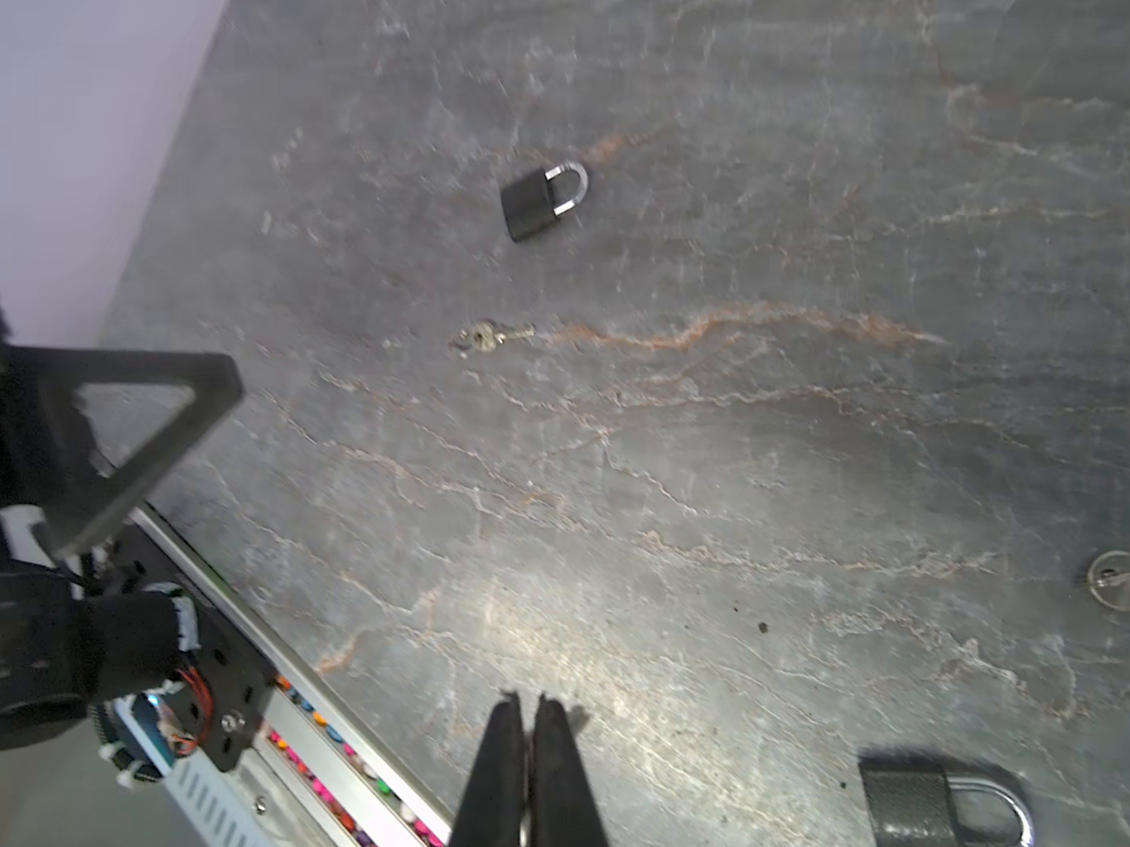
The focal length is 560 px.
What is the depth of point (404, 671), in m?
0.321
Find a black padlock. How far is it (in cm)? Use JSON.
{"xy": [534, 211], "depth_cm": 31.3}
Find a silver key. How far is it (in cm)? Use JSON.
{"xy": [1125, 587], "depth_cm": 19.7}
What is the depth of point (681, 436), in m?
0.272
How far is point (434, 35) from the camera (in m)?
0.382
